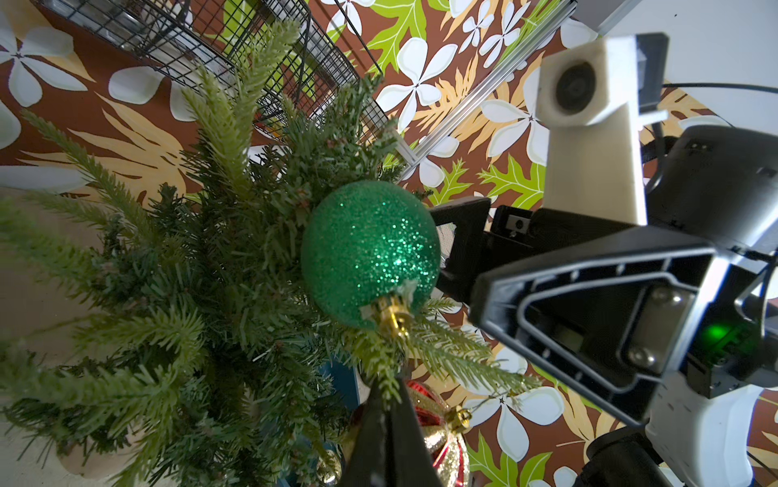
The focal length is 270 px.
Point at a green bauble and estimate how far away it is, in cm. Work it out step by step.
Location: (371, 244)
Endpoints: (303, 276), (435, 229)
Size in pixels = √((435 − 303)² + (276 − 229)²) = 140 px
Actual size ≈ 5.5 cm
Distance = focal length × actual size ÷ size in pixels = 270 × 5.5 ÷ 140 = 10.6 cm
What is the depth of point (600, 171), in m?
0.129
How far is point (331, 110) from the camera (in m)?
0.149
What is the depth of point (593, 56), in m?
0.117
